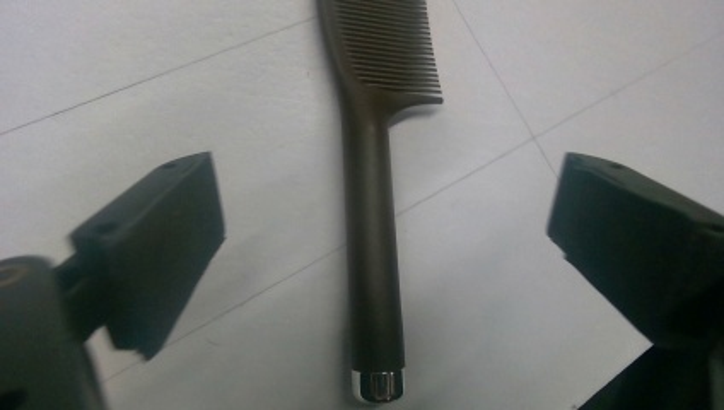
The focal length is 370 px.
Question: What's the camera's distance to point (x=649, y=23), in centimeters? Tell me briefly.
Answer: Point (x=649, y=23) lies at roughly 20.1 cm from the camera.

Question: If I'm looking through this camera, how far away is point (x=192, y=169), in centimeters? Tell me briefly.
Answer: From where the picture was taken, point (x=192, y=169) is about 8.2 cm away.

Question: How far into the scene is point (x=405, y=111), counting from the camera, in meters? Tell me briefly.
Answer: Relative to the camera, point (x=405, y=111) sits at a depth of 0.164 m.

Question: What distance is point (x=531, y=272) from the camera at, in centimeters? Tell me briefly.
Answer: Point (x=531, y=272) is at a depth of 16.3 cm.

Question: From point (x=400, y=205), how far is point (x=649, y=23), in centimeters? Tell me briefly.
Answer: The vector from point (x=400, y=205) to point (x=649, y=23) has a length of 17.8 cm.

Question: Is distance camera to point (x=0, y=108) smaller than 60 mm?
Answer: no

